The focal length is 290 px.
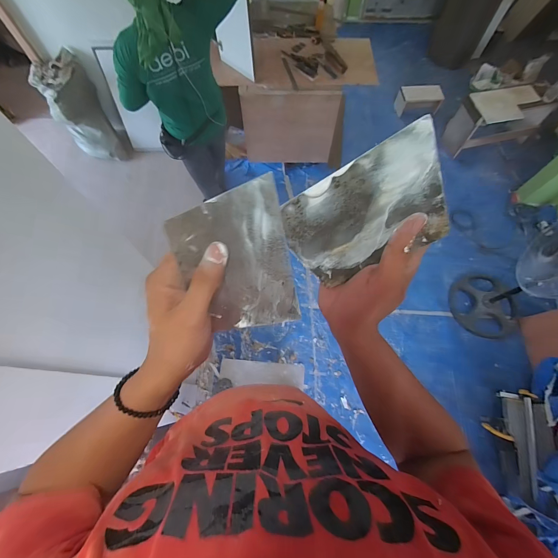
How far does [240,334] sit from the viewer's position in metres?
2.011

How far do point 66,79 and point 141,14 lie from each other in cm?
137.9

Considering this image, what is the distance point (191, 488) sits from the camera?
243mm

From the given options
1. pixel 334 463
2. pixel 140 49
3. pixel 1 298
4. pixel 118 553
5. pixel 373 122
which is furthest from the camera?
pixel 373 122

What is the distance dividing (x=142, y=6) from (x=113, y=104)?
1.462 meters

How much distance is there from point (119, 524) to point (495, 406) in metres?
2.239

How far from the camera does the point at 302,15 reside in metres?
1.983

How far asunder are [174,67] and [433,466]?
1.587 meters

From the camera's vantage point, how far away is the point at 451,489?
0.936ft

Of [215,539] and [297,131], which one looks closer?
[215,539]

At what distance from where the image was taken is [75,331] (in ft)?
1.852

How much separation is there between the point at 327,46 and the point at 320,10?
26.3cm

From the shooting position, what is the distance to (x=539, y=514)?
1222mm

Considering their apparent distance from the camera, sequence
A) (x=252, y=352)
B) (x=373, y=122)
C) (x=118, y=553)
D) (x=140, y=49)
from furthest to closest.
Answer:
(x=373, y=122) → (x=252, y=352) → (x=140, y=49) → (x=118, y=553)

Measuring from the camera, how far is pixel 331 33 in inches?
73.72

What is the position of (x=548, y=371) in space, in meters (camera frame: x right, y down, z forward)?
(1.402, 0.481, 1.537)

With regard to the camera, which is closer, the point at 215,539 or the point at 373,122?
the point at 215,539

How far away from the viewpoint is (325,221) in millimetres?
262

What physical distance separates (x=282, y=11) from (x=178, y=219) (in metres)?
2.437

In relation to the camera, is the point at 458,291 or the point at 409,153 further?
the point at 458,291

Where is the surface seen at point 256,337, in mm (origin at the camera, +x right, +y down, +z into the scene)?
(-154, 406, 2033)

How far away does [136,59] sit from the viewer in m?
1.218

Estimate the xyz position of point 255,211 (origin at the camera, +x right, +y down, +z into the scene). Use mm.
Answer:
(-20, -59, 259)
